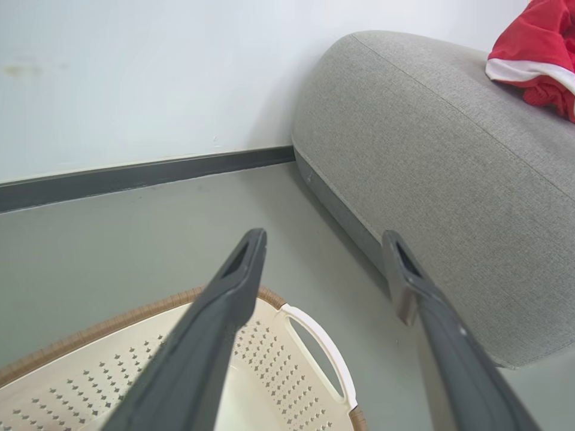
Checking the seat located at x=475, y=210 against the dark baseboard located at x=105, y=182, the farther from the camera turns out to be the dark baseboard.
Checking the point at x=506, y=97 against the point at x=544, y=336, the farther from the camera turns out to be the point at x=506, y=97.
Checking the point at x=491, y=212 against the point at x=401, y=79, the farther from the camera turns out to be the point at x=401, y=79.
Checking the point at x=429, y=172 against the point at x=57, y=201, the farther from the camera turns out to be the point at x=57, y=201.
The real-world distance between the point at x=167, y=239 and the dark baseboard located at x=105, y=182 is approximately 0.136m.
The distance from the camera to the point at x=167, y=239 is 0.465m.
The distance separating the seat located at x=475, y=210 and the point at x=491, y=212 is roughly 0.017m.
